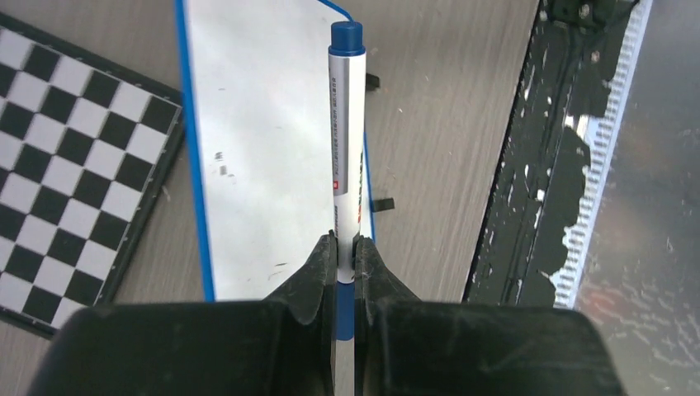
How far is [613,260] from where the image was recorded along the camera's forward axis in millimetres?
427

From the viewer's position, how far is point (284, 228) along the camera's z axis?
291 millimetres

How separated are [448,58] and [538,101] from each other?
0.394 ft

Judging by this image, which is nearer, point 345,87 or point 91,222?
point 345,87

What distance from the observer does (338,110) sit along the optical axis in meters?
0.106

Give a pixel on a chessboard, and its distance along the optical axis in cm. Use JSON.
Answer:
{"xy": [67, 165], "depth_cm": 39.6}

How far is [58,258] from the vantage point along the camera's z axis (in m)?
0.397

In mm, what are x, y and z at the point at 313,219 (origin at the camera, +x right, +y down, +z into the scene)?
(-33, 18, 321)

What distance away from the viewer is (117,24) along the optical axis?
41.4cm

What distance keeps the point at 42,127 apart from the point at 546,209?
23.14 inches

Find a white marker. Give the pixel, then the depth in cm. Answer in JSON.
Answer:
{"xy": [347, 124], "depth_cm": 10.7}

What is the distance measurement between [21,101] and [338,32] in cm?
47.6

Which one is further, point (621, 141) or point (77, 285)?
point (621, 141)

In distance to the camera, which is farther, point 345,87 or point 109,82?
point 109,82

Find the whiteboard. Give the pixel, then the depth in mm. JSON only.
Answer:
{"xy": [248, 165], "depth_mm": 264}

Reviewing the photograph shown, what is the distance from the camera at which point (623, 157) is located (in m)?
0.426

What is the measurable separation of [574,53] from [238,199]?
427 millimetres

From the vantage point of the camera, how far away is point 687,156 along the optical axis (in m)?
0.428

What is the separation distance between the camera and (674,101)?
16.80 inches

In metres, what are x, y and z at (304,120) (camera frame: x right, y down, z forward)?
(-0.041, -0.072, 0.319)
